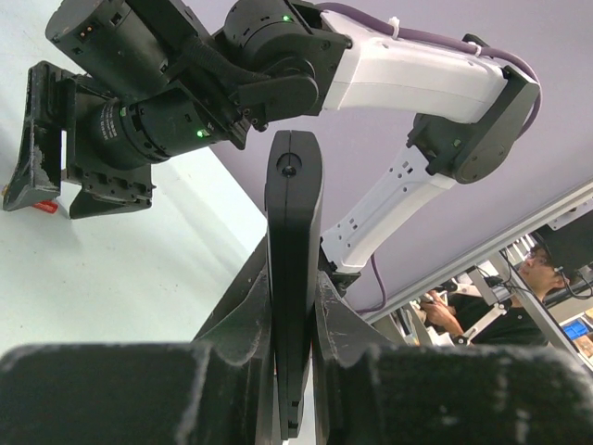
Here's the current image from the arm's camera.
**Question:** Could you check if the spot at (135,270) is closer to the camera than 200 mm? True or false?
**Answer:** False

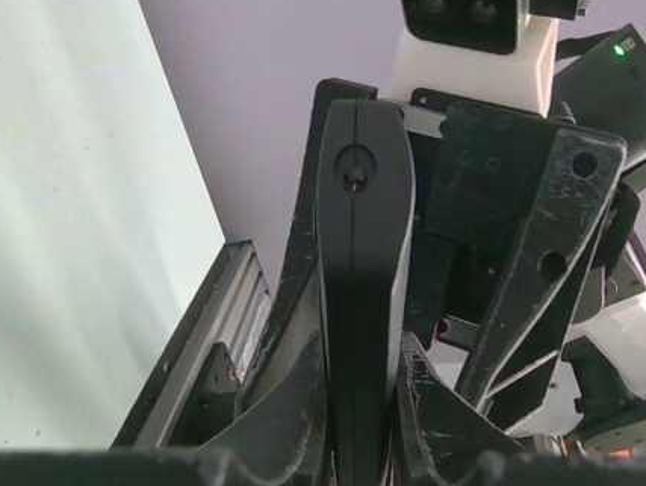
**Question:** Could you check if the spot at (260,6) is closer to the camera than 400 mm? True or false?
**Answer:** False

